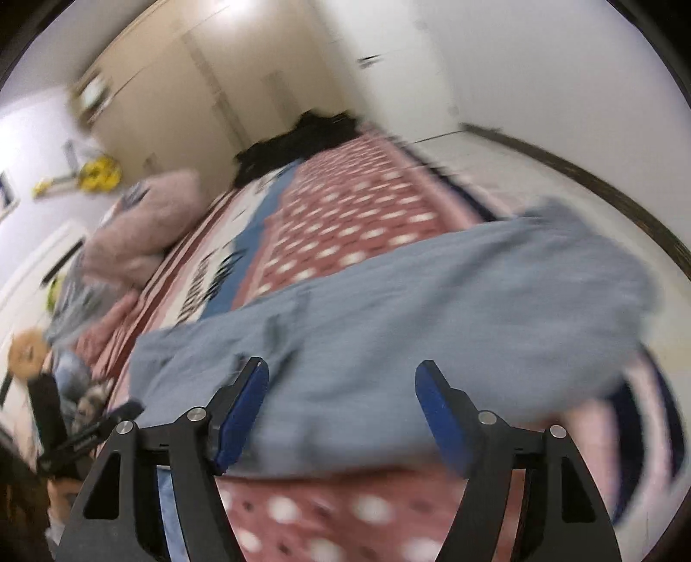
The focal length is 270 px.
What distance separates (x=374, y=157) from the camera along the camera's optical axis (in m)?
0.570

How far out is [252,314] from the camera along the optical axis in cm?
26.9

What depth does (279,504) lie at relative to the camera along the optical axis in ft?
0.437

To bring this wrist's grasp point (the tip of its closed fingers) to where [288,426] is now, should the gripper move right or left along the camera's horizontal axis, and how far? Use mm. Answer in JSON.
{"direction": "left", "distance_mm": 33}

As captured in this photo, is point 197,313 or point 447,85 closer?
point 197,313

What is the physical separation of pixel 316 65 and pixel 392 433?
214.8 cm

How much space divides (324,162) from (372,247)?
0.558 metres

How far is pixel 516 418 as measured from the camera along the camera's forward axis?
0.099m

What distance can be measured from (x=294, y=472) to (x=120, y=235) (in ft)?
3.087

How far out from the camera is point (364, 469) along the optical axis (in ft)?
0.436

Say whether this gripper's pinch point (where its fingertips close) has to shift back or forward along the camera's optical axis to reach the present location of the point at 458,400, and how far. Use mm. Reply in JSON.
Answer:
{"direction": "back", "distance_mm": 51}

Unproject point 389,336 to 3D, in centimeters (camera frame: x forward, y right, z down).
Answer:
(17.5, 3.3, 2.9)

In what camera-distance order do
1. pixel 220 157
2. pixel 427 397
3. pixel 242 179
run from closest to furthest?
pixel 427 397
pixel 242 179
pixel 220 157

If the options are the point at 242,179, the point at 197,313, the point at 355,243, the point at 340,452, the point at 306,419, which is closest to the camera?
the point at 340,452

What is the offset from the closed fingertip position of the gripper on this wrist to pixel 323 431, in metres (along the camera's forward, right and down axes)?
(0.008, -0.010, 0.042)

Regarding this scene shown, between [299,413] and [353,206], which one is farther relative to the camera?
[353,206]

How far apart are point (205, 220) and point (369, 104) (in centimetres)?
207.5

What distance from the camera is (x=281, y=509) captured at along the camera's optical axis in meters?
0.130

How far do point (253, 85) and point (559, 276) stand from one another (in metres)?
2.154

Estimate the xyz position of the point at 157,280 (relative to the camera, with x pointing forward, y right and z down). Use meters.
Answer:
(0.684, -0.565, -0.041)

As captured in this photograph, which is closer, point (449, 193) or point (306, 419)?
point (306, 419)

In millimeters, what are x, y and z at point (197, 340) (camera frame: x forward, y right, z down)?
(282, -170, 56)

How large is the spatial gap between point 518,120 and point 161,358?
7.294 feet

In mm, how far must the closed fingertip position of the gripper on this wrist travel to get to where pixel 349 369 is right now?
43

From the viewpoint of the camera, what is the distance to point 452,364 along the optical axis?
0.139m

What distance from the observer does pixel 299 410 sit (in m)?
0.156

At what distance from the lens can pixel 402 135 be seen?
229.8 centimetres
